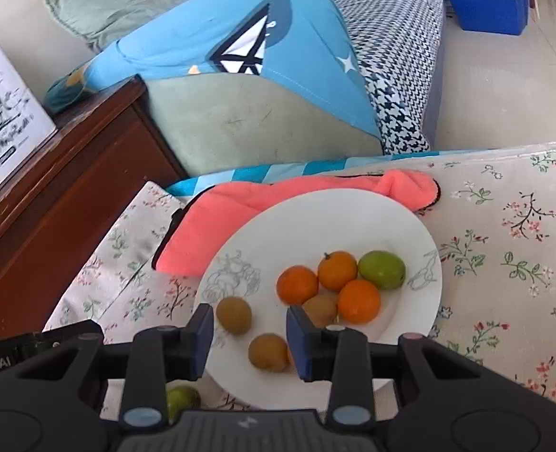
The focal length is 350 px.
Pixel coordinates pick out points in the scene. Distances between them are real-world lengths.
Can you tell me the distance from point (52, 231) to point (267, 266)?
0.898 ft

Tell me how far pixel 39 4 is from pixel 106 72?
1.488 feet

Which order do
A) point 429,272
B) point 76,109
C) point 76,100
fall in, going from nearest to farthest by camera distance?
point 429,272, point 76,109, point 76,100

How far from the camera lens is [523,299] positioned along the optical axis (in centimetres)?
20.7

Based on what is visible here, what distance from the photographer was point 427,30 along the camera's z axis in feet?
2.664

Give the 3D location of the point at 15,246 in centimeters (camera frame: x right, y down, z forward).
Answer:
(-30.3, 2.4, 33.1)

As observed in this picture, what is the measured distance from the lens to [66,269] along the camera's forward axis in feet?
1.281

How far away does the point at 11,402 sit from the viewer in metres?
0.047

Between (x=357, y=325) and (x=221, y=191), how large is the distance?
0.228 m

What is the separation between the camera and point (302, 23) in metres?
0.322

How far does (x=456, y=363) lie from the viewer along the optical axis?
0.238 feet

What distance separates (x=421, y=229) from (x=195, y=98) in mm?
337

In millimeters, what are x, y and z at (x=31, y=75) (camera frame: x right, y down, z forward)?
(-561, -356, 622)

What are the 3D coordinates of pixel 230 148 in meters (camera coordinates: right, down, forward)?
(-0.067, -0.112, 0.498)

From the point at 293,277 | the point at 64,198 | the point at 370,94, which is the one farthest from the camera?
the point at 370,94

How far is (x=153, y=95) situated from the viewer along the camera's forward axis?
477 mm

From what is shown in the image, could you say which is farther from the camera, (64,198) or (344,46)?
(64,198)

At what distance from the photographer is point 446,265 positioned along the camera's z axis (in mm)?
257

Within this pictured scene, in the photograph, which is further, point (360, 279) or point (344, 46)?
point (344, 46)

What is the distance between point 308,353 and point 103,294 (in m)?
0.372

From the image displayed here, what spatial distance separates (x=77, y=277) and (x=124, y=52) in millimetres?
325

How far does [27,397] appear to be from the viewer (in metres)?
0.050

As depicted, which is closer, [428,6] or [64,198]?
[64,198]
